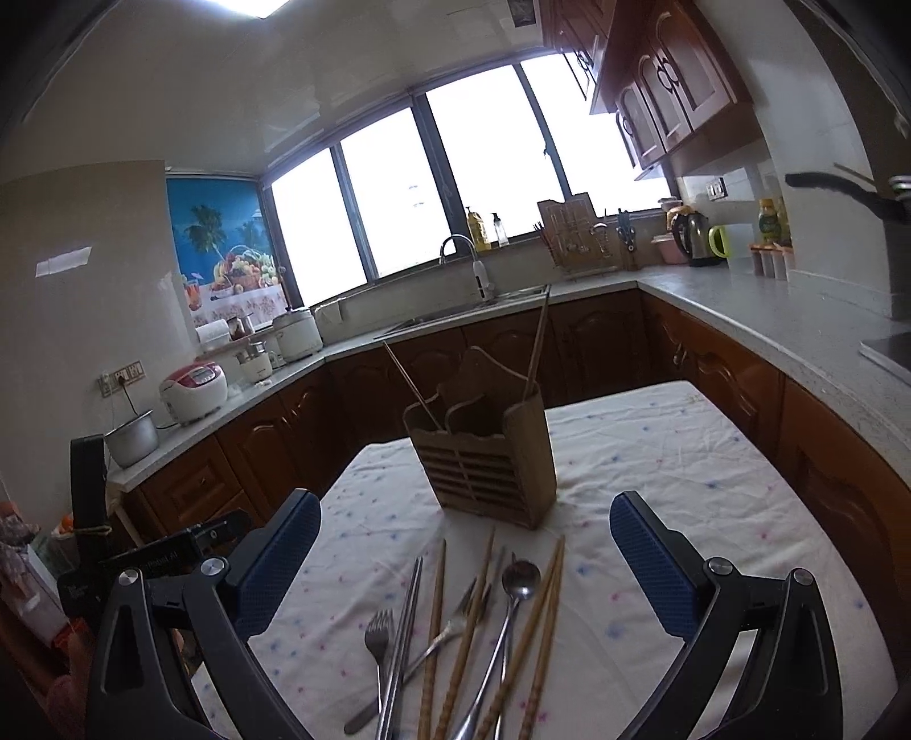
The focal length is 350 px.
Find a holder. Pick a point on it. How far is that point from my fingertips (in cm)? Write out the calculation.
Where the fingertips would meet: pixel (464, 486), depth ≈ 12.9 cm
Holder: pixel (484, 461), depth ≈ 35.1 cm
Forward = object depth - fingertip depth = 35.1 - 12.9 = 22.2 cm
Right of the fingertips ≈ 2.2 cm
Down from the fingertips ≈ 3.6 cm
Straight-line distance = sqrt(forward^2 + right^2 + down^2) = sqrt(22.2^2 + 2.2^2 + 3.6^2) = 22.6 cm
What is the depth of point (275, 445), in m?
1.265
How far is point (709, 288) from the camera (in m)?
0.713
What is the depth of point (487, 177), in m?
1.791
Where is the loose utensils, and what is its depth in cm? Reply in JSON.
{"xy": [473, 627], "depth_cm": 24.7}
